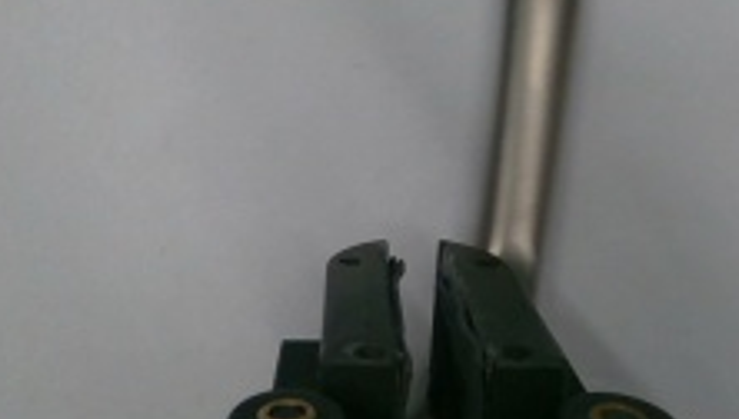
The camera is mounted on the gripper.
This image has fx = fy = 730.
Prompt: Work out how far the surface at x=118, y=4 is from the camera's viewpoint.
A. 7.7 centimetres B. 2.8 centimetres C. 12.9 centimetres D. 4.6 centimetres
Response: C

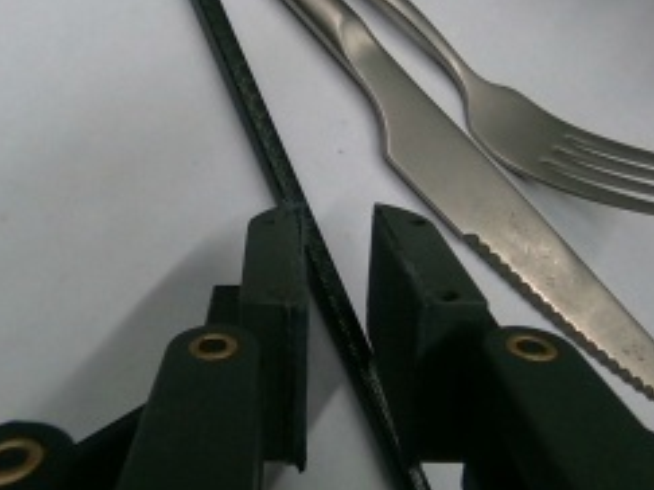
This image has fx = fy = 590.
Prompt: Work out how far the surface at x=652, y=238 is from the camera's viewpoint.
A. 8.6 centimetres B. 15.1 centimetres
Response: B

